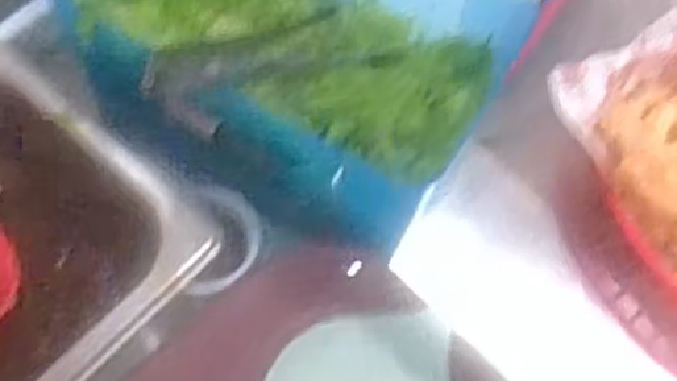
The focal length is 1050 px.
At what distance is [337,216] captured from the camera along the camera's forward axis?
0.513m

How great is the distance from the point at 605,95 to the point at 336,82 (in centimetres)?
14.4

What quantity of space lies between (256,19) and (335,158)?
0.279ft

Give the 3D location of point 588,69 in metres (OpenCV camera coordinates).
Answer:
(0.130, -0.064, 0.559)

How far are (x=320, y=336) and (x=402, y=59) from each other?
0.144 metres

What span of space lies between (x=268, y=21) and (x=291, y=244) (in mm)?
115

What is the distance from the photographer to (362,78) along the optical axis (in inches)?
20.67

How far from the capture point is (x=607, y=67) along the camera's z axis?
1.858 ft

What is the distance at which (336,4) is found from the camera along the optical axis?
0.549 meters

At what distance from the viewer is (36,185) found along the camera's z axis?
54.9cm

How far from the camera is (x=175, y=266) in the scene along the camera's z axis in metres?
0.474

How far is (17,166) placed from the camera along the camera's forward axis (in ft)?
1.779

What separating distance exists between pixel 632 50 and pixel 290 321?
0.234 meters

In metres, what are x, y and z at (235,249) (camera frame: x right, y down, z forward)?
(-0.051, 0.029, 0.521)

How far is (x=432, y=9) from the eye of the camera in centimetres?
53.6

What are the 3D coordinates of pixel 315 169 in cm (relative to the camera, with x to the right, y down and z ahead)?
(-1.1, -1.0, 51.3)

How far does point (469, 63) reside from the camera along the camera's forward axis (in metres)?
0.525

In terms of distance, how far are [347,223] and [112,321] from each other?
123 mm
